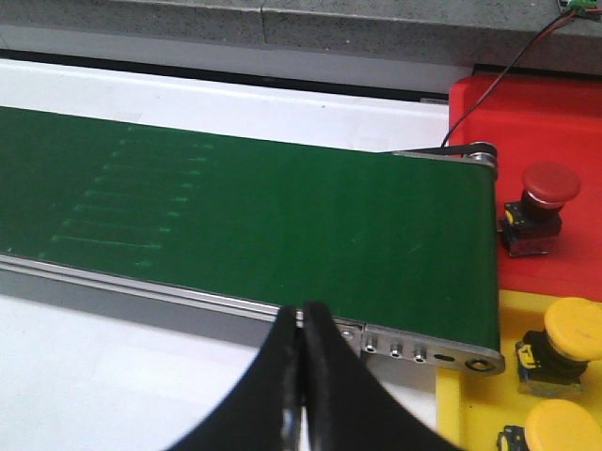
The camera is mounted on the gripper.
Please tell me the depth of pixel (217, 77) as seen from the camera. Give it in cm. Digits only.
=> 56.6
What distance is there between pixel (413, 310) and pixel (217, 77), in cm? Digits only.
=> 40.1
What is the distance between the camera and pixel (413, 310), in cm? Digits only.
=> 27.9
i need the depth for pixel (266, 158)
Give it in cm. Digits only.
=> 37.0
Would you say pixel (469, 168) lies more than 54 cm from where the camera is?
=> no
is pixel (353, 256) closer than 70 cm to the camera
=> yes
